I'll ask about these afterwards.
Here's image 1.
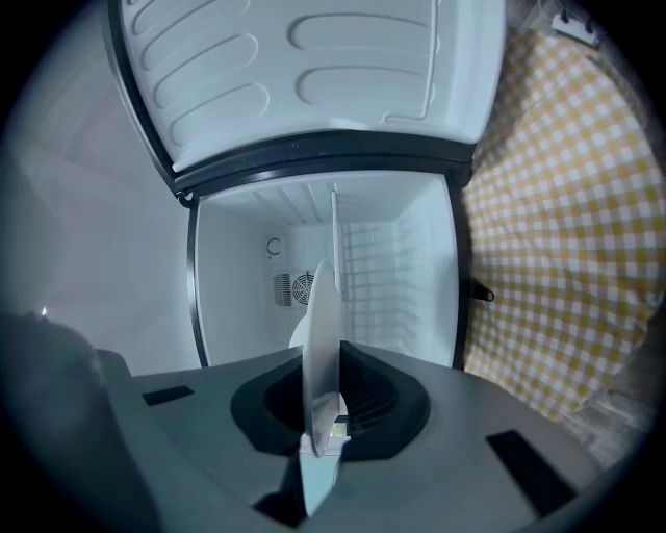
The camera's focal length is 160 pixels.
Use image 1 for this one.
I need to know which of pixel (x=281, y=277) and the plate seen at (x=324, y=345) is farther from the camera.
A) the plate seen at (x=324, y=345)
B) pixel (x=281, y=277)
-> B)
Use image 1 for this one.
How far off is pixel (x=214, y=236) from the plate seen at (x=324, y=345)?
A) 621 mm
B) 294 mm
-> B)
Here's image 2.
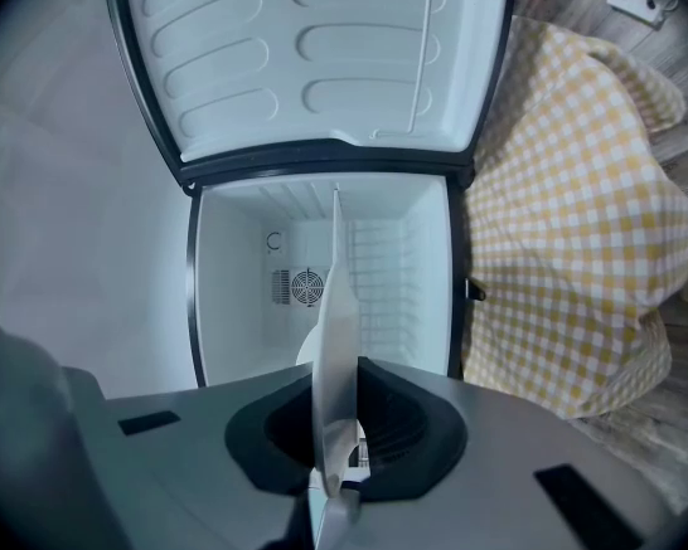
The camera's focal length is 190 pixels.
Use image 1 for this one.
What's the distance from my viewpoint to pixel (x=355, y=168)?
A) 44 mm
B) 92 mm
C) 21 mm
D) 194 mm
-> D)
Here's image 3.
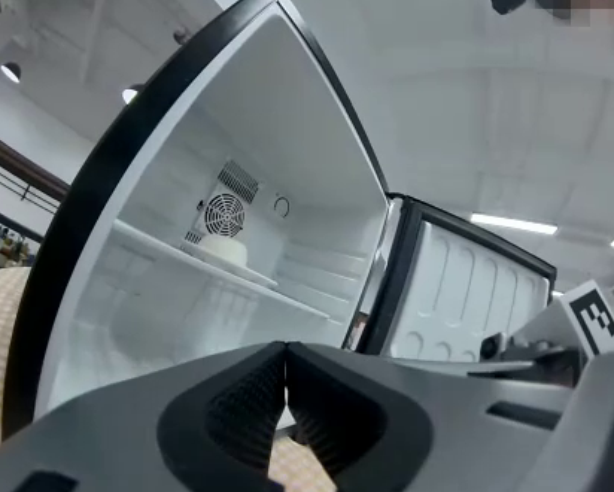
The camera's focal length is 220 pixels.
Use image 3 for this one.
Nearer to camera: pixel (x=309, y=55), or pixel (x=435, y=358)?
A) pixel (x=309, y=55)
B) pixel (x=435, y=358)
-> A)
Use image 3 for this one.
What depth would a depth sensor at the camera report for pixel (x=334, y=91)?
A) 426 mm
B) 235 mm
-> B)
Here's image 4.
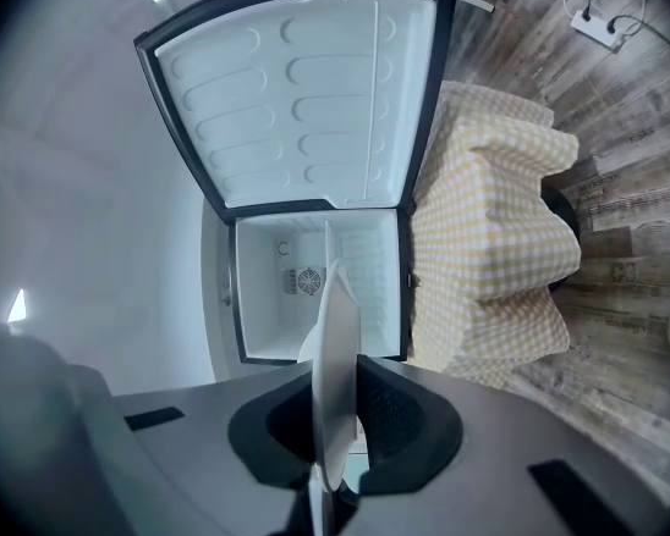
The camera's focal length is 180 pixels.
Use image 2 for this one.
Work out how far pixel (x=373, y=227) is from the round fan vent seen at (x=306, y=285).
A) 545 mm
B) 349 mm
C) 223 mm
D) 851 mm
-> C)
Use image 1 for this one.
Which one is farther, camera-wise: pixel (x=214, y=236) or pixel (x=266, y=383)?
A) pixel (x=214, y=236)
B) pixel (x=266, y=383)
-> A)
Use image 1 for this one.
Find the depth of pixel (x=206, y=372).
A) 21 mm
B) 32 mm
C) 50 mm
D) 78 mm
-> C)
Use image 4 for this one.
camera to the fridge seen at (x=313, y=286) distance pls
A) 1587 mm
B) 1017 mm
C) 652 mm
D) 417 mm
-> C)
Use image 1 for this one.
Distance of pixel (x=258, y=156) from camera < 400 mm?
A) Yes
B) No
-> A)
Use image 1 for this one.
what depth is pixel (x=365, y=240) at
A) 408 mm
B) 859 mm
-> A)
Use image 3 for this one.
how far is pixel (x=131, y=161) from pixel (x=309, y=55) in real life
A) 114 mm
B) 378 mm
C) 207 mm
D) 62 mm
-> C)
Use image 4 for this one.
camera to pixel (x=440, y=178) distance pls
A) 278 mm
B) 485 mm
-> A)
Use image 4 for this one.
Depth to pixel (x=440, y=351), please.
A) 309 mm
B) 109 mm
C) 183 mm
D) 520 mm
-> A)
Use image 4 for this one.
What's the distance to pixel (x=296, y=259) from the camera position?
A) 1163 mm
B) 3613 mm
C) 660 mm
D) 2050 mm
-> C)
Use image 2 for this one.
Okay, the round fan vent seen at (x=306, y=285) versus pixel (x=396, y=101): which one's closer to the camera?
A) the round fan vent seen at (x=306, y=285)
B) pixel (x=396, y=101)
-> B)
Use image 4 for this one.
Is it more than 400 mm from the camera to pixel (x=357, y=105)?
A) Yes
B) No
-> B)
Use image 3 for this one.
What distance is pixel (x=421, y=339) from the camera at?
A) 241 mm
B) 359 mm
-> B)
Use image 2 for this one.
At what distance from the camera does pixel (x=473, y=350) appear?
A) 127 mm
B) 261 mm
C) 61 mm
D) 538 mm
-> B)
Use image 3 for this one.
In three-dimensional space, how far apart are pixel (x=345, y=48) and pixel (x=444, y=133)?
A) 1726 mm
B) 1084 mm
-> A)
